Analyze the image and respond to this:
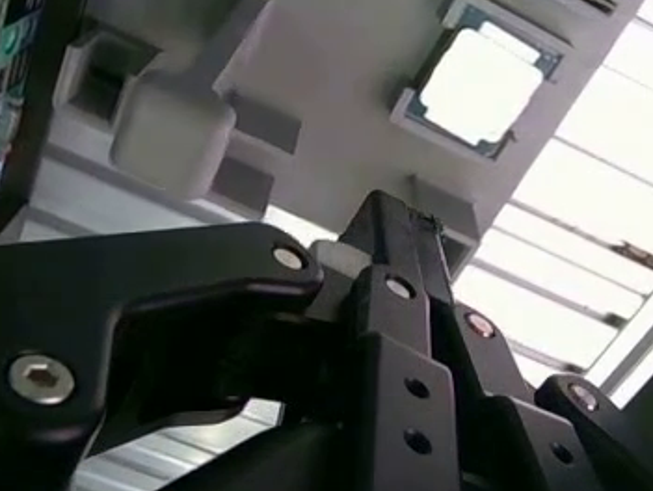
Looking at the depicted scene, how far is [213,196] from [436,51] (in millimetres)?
117

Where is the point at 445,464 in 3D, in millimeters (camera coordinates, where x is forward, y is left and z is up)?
(80, -13, -24)

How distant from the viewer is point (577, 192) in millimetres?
367

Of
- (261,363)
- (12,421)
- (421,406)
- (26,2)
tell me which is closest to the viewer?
(12,421)

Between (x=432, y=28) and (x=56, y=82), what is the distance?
16.2 cm

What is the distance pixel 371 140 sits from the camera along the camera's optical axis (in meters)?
0.353

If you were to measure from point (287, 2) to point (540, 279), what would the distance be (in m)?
0.195

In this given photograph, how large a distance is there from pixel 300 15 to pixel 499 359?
0.798 feet

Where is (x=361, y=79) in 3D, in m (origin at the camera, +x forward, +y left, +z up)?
(0.338, -0.016, 0.076)

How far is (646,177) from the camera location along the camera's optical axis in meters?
0.362

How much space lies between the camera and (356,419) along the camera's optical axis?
0.085 m

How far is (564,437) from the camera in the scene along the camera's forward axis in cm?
9.6

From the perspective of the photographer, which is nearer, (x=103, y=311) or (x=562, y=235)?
(x=103, y=311)

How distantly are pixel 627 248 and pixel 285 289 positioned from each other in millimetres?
320

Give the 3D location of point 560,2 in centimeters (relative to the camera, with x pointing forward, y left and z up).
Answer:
(29.5, -9.4, 9.7)

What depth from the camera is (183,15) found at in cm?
32.9

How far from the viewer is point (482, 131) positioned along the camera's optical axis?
333 millimetres

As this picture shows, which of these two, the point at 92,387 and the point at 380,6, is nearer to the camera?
the point at 92,387

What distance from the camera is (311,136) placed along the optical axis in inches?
13.93

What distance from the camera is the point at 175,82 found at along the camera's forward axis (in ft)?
0.697

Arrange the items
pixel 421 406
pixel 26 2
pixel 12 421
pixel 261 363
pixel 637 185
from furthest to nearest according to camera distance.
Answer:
1. pixel 637 185
2. pixel 26 2
3. pixel 261 363
4. pixel 421 406
5. pixel 12 421

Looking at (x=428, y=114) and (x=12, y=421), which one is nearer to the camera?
(x=12, y=421)
